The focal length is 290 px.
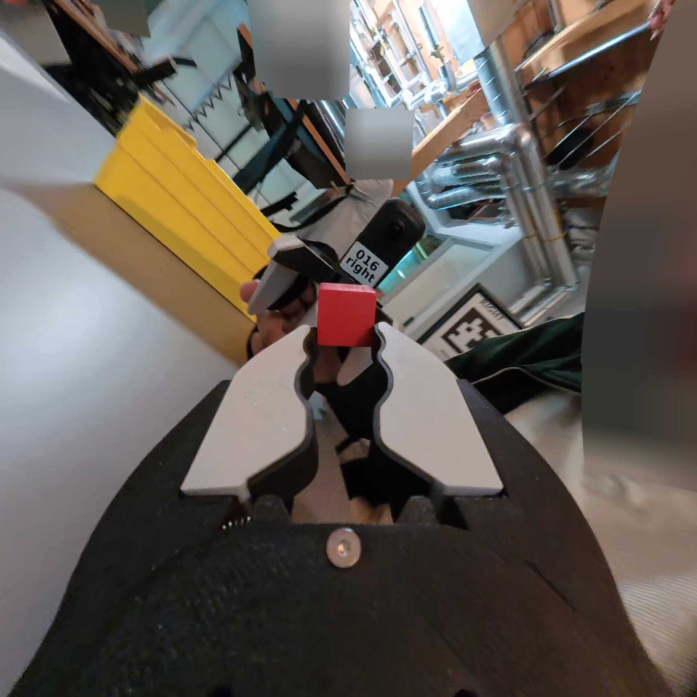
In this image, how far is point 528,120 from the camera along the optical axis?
2322 mm

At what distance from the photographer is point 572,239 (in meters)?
2.94

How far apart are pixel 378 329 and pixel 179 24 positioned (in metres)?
7.48

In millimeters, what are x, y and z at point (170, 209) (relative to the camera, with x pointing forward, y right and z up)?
(328, -200, 156)

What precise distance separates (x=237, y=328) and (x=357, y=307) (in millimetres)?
258

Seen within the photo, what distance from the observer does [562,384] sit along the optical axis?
10.81 inches

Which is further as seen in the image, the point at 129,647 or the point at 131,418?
the point at 131,418

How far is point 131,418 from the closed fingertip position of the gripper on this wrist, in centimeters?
12.3

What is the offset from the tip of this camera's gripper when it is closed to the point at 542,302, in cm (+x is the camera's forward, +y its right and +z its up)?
(280.4, 196.1, 45.7)

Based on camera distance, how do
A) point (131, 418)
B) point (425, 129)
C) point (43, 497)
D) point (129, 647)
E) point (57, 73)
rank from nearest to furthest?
point (129, 647), point (43, 497), point (131, 418), point (57, 73), point (425, 129)

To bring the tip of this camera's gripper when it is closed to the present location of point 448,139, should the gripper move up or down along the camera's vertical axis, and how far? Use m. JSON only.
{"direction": "up", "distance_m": 1.891}

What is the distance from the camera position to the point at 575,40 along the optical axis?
1.95 metres

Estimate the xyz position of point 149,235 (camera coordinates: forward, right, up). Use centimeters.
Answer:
(33.7, -23.0, 13.1)

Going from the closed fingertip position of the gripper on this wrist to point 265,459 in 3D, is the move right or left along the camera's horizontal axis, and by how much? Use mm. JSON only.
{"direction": "left", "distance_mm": 18}

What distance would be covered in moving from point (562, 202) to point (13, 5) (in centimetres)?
436.3

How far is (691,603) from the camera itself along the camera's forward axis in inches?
7.09

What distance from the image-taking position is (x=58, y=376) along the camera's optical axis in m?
0.14

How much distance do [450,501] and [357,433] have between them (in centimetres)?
36.1

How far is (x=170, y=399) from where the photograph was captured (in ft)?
0.61

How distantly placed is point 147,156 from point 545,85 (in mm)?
3569

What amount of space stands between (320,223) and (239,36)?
0.90 metres

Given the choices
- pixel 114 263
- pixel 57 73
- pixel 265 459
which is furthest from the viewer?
pixel 57 73

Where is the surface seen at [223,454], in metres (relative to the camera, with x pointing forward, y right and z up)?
(0.070, -0.030, -0.025)

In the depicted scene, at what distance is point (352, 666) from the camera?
0.04 meters

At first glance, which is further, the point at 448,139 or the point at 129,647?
the point at 448,139

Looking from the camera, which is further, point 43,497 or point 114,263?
point 114,263

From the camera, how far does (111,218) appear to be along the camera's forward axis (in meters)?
0.29
